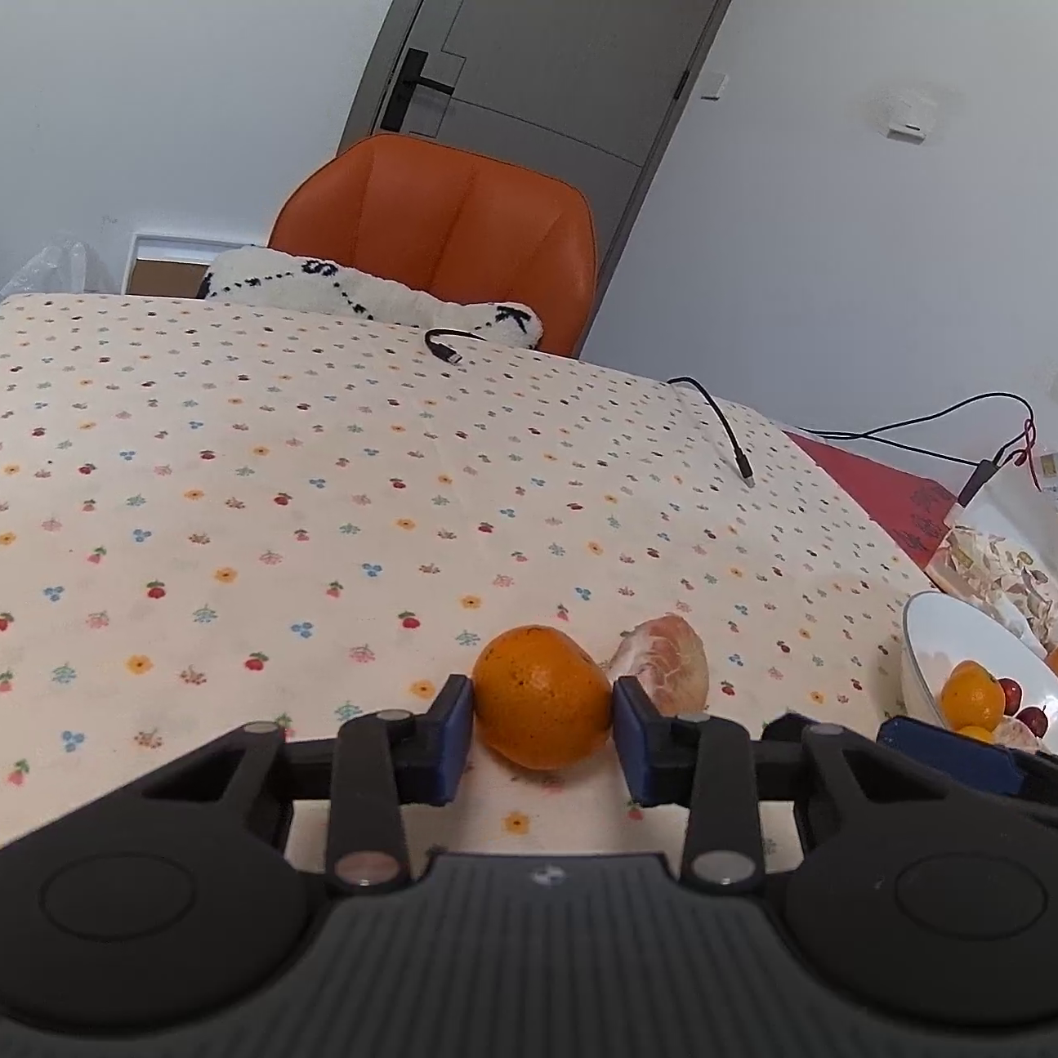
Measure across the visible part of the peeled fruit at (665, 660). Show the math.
Real span ≈ 3.7 cm
Endpoints: (623, 634), (709, 687)
Span in the image = √((709 − 623)² + (687 − 634)²) = 101 px
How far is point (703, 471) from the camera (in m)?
0.420
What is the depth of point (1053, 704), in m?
0.280
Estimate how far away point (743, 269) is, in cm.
126.7
